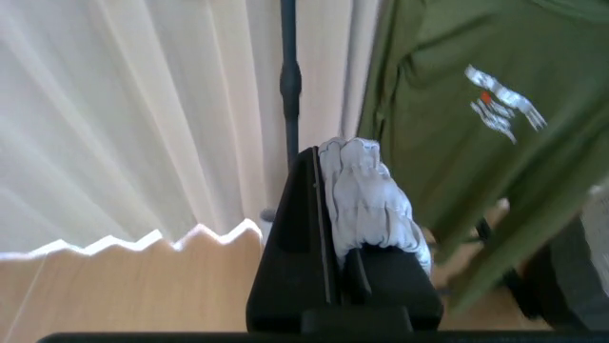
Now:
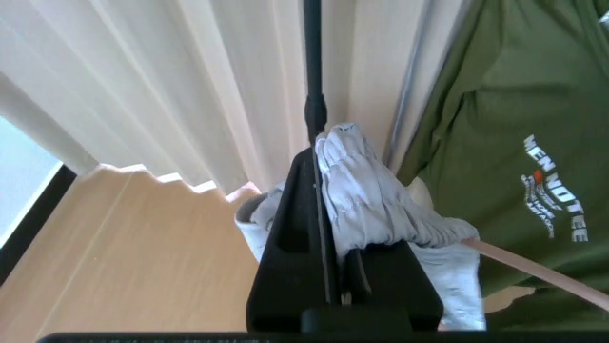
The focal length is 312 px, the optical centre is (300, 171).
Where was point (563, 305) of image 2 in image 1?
[540, 192]
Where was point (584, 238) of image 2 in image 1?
[544, 123]
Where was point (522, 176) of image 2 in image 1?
[472, 104]
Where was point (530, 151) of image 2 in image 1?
[473, 78]
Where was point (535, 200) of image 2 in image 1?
[493, 117]
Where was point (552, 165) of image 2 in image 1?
[494, 80]
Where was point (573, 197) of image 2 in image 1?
[519, 96]
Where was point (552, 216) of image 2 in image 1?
[509, 125]
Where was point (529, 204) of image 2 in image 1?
[489, 123]
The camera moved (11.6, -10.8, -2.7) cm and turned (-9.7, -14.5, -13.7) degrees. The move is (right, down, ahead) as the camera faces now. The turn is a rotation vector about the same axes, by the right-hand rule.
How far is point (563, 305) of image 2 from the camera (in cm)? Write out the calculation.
Match in image 1: (540, 192)
Lens distortion: small
Without the rotation = (540, 192) rotated by (9.7, 14.5, 13.7) degrees = (684, 220)
Disparity in x = 684 − 563 = 121 px
Pixels from centre = 684 − 300 = 384 px
Depth = (focal length × move right − pixels from centre × move ahead) ÷ disparity = (312 × 11.6 − 384 × (-2.7)) ÷ 121 = (3619.2 − (-1036.8)) ÷ 121 = 4656 ÷ 121 = 38.5 cm
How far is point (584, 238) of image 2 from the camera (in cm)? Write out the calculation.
Match in image 1: (544, 123)
Lens distortion: small
Without the rotation = (544, 123) rotated by (9.7, 14.5, 13.7) degrees = (732, 136)
Disparity in x = 732 − 584 = 148 px
Pixels from centre = 732 − 300 = 432 px
Depth = (focal length × move right − pixels from centre × move ahead) ÷ disparity = (312 × 11.6 − 432 × (-2.7)) ÷ 148 = (3619.2 − (-1166.4)) ÷ 148 = 4785.6 ÷ 148 = 32.3 cm
